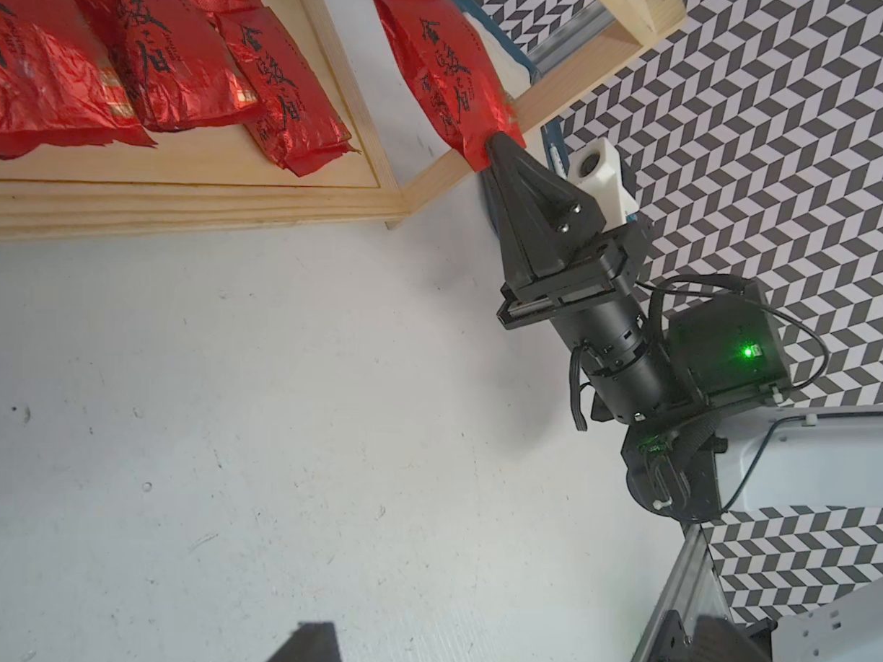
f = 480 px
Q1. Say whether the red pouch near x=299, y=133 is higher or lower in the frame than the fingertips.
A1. Higher.

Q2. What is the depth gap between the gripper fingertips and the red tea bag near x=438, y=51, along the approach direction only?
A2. 24.3 cm.

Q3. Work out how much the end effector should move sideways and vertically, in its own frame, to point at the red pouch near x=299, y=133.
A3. Left 10.8 cm; up 7.1 cm.

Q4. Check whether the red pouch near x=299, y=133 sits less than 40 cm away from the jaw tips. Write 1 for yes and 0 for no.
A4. 1

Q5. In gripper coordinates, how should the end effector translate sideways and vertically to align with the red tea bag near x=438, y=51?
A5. Left 2.8 cm; up 10.9 cm.

